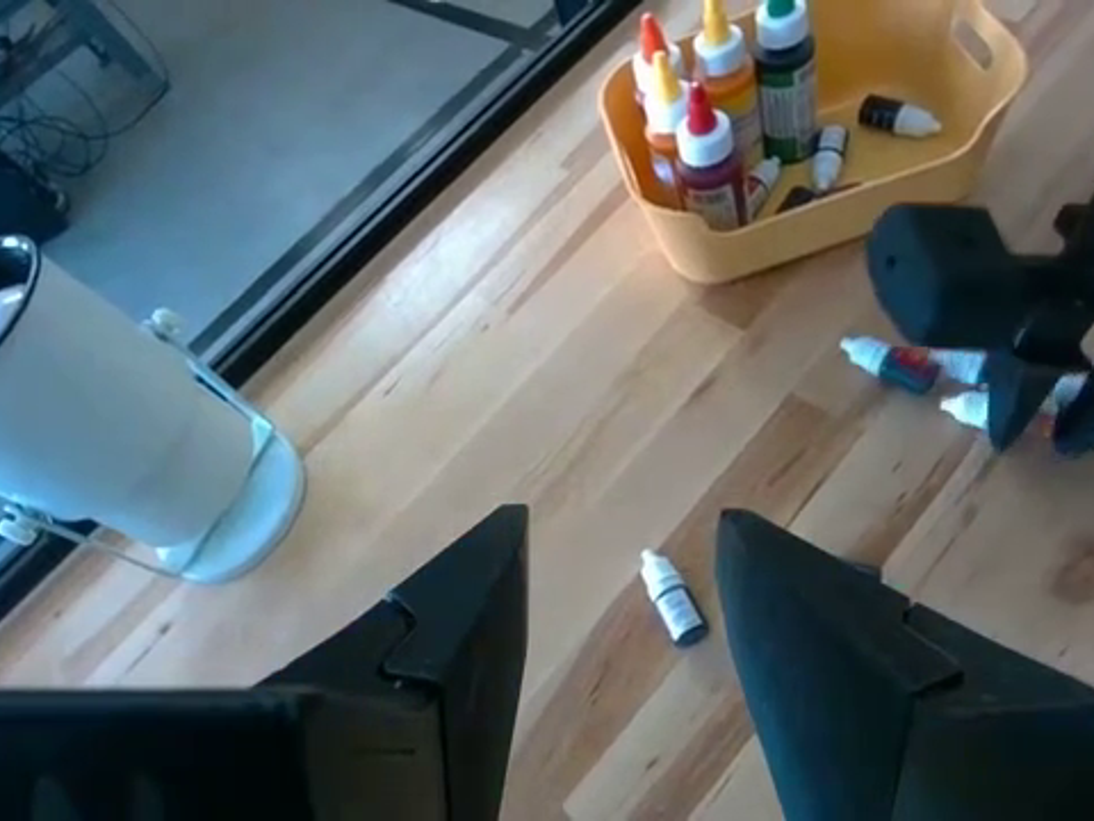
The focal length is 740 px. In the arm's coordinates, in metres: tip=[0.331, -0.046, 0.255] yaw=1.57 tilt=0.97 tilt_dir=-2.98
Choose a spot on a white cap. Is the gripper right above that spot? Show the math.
White cap: at (773, 37)
Going straight down, the gripper lands at: (729, 787)
Error right in the picture ~ 0.072 m
Error up in the picture ~ 0.353 m
Picture right, in the arm's axes = (cos(yaw), sin(yaw)) = (cos(1.57), sin(1.57)) = (0.001, 1.000)
Picture up, in the arm's axes = (-sin(yaw), cos(yaw)) = (-1.000, 0.001)
Move = error right * picture right + error up * picture up = 0.072 * (0.001, 1.000) + 0.353 * (-1.000, 0.001) = (-0.353, 0.072) m
Goal = tip + move = (0.331, -0.046) + (-0.353, 0.072) = (-0.022, 0.026) m
Distance to move = sqrt((-0.353)**2 + 0.072**2) = 0.360 m
Lined up (within 0.02 m)? 0.360 >= 0.02, so no
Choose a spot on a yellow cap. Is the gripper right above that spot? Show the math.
Yellow cap: at (666, 83)
Going straight down, the gripper lands at: (729, 787)
Error right in the picture ~ 0.011 m, ignoring height (the point only appears left of the landing spot because of the viewpoint)
Error up in the picture ~ 0.321 m
Picture right, in the arm's axes = (cos(yaw), sin(yaw)) = (cos(1.57), sin(1.57)) = (0.001, 1.000)
Picture up, in the arm's axes = (-sin(yaw), cos(yaw)) = (-1.000, 0.001)
Move = error right * picture right + error up * picture up = 0.011 * (0.001, 1.000) + 0.321 * (-1.000, 0.001) = (-0.321, 0.011) m
Goal = tip + move = (0.331, -0.046) + (-0.321, 0.011) = (0.010, -0.035) m
Distance to move = sqrt((-0.321)**2 + 0.011**2) = 0.321 m
Lined up (within 0.02 m)? 0.321 >= 0.02, so no
